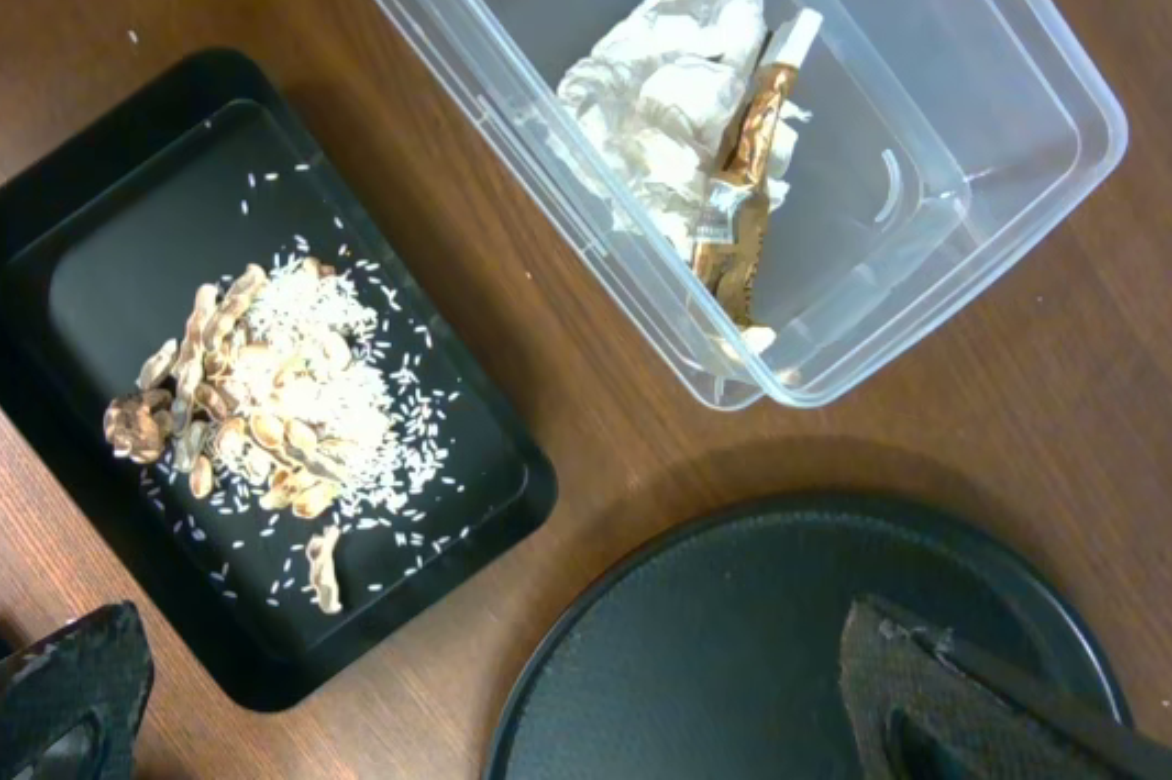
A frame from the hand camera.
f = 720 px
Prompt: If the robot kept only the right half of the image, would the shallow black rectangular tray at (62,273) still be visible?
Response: No

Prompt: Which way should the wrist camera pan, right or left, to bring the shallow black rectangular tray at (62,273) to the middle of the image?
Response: Left

